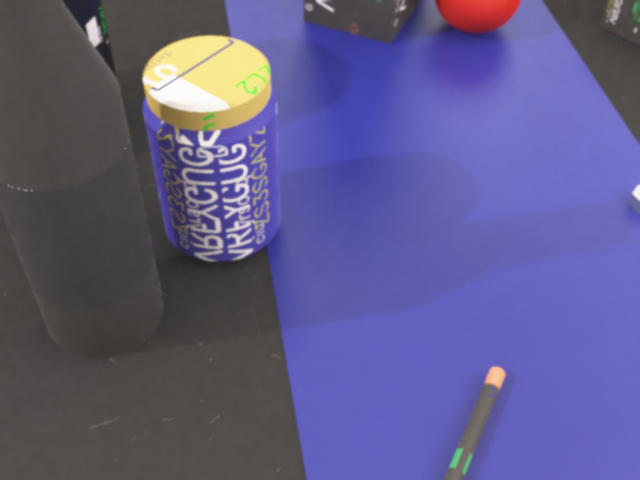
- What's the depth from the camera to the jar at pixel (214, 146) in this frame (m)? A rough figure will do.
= 0.38
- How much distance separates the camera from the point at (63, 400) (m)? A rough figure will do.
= 0.39
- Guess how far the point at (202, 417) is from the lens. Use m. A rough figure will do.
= 0.38
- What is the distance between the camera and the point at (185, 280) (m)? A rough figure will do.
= 0.44
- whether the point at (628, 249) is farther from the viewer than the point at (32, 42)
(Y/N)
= Y.
